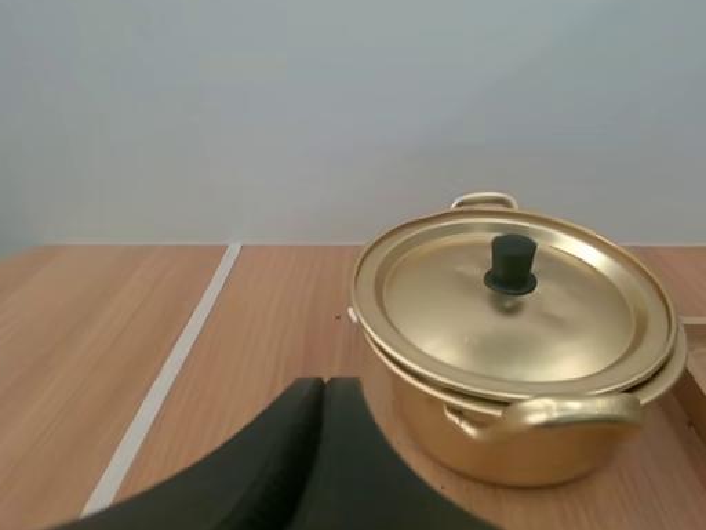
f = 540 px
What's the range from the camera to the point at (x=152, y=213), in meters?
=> 0.503
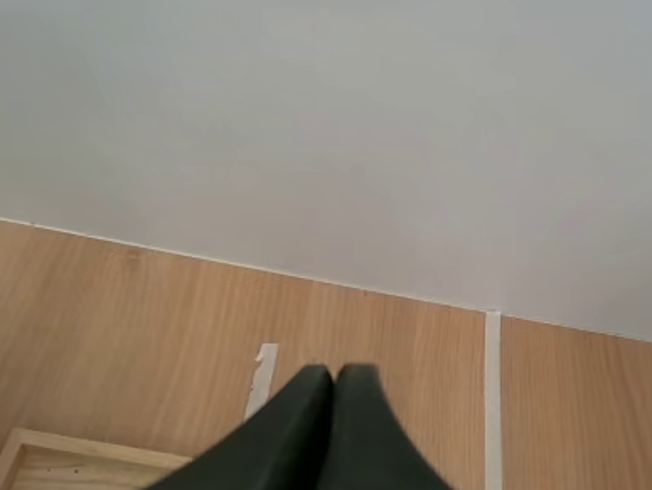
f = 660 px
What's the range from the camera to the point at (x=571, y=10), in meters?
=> 0.282
